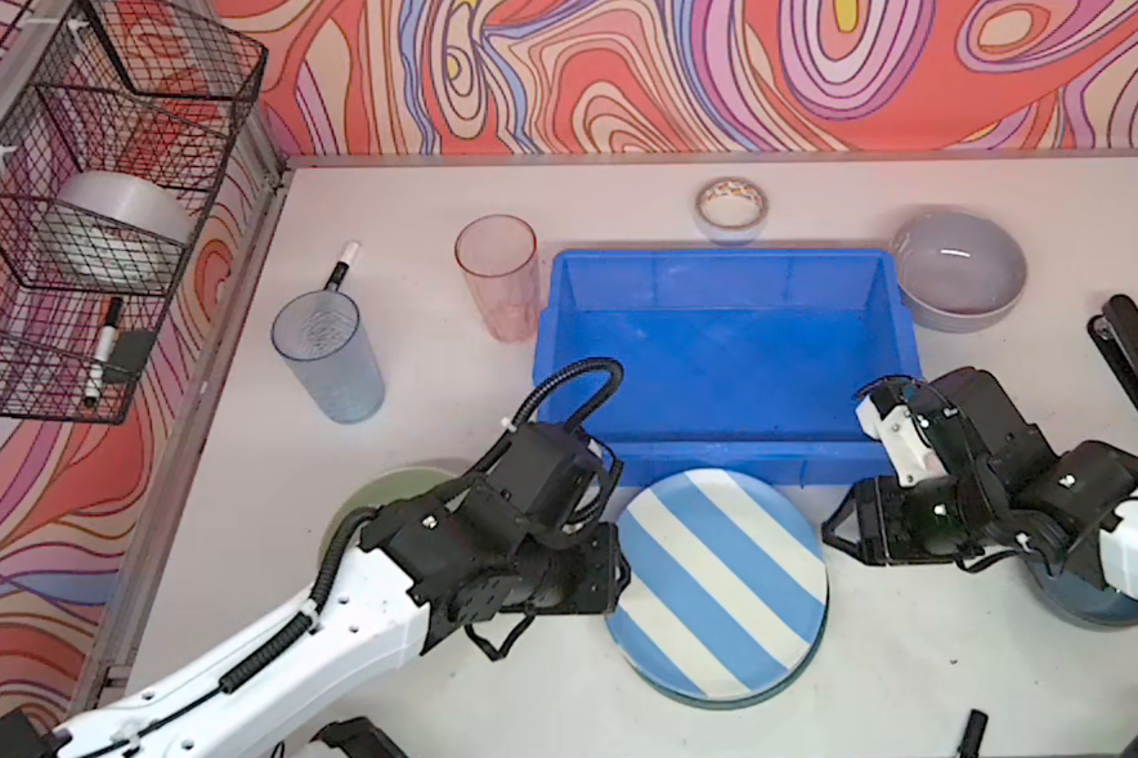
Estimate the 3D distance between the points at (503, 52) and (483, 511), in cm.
68.4
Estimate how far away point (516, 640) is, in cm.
69.0
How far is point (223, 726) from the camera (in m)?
0.452
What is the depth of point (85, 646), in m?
0.876
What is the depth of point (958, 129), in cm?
126.8
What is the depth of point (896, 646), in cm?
85.2
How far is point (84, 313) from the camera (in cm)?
76.3
